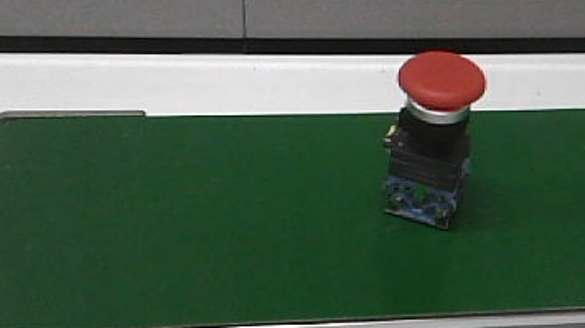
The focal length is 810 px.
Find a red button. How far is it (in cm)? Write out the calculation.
Position in the image: (442, 81)
Opposite edges: (399, 81), (485, 81)
Apparent span = 485 − 399 = 86 px
True span ≈ 3.7 cm
Depth = focal length × true span ÷ apparent span = 810 × 3.7 ÷ 86 = 34.8 cm
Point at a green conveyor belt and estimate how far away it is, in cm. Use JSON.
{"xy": [107, 223], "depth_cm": 38.0}
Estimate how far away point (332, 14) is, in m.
0.61
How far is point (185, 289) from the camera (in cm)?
35.4
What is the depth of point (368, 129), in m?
0.45
